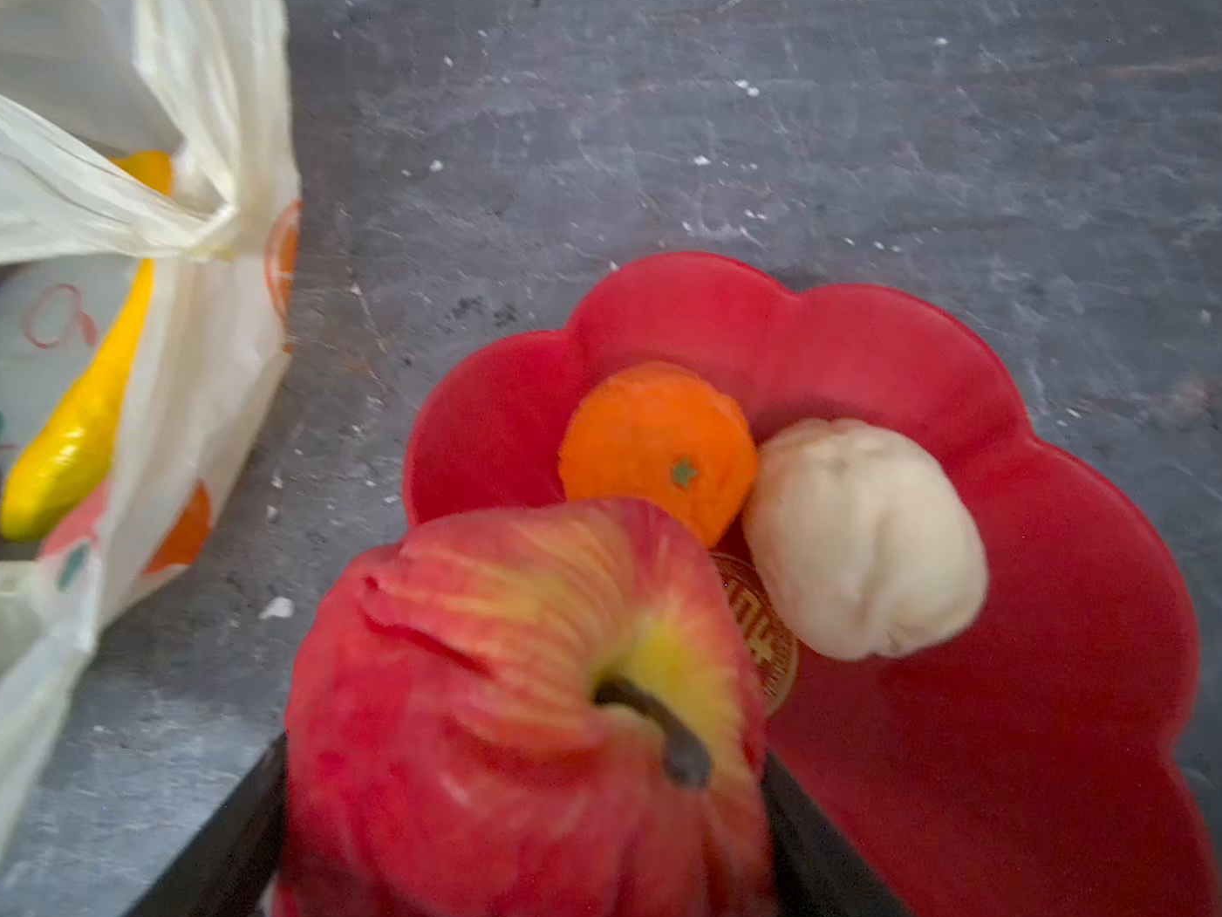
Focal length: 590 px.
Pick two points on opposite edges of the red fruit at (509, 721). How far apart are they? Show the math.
Actual span ≈ 6.3 cm
Edges: (286, 721), (764, 721)
Apparent span = 764 - 286 = 478 px
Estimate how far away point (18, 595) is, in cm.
20.0
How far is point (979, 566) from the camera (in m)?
0.177
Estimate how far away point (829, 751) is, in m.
0.215
